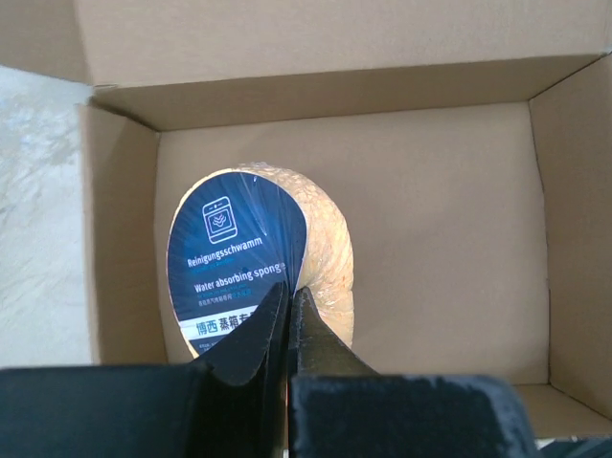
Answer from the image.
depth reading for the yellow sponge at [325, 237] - 15.0 cm
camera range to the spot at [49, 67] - 17.6 cm
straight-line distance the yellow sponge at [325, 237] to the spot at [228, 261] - 4.5 cm
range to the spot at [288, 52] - 18.0 cm
